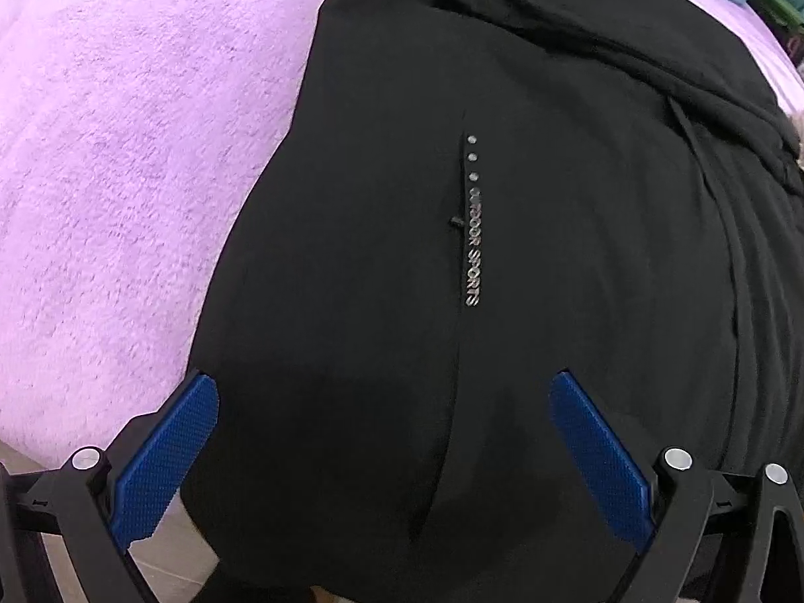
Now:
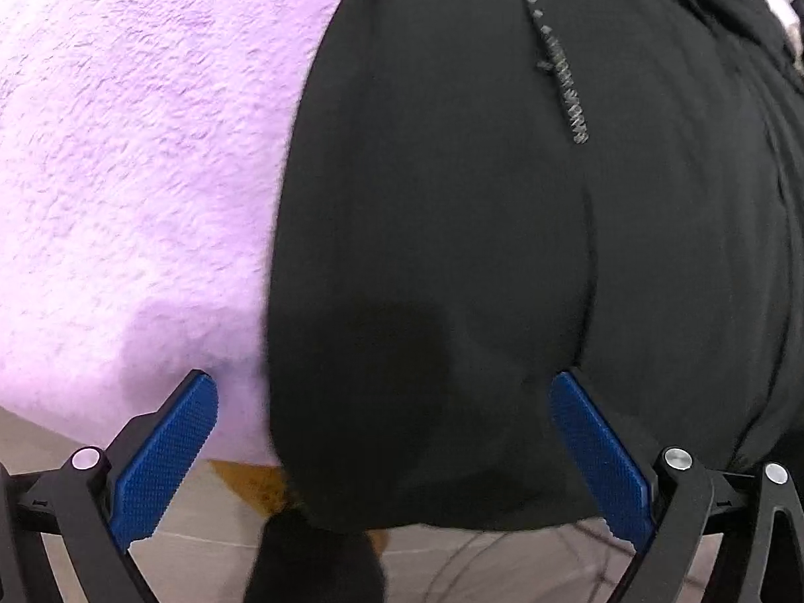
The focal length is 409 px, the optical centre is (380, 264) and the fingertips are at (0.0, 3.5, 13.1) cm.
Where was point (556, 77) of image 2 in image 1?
[466, 234]
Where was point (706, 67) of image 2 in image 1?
[666, 200]
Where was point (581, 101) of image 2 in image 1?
[482, 262]
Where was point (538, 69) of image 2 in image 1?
[450, 224]
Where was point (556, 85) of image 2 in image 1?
[463, 243]
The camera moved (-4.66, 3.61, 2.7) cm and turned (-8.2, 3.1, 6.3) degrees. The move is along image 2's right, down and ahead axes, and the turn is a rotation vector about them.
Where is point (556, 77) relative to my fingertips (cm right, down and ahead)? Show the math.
Match in image 1: (466, 234)
Lens distortion: too large to triangulate
Estimated depth ~ 13.8 cm
Right of the camera ~ 6.9 cm
Down from the camera ~ -7.3 cm
Offset = (right, down, depth) - fingertips = (6.9, -7.3, 13.8) - (0.0, 3.5, 13.1) = (6.9, -10.8, 0.7) cm
If I closed now, would that point be between the fingertips? no
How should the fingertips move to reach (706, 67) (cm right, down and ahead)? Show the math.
Match in image 1: (666, 200)
Lens distortion: too large to triangulate
Estimated depth ~ 16.3 cm
Right of the camera ~ 19.4 cm
Down from the camera ~ -11.8 cm
Offset = (right, down, depth) - fingertips = (19.4, -11.8, 16.3) - (0.0, 3.5, 13.1) = (19.4, -15.3, 3.2) cm
If I closed now, would that point be between the fingertips? no
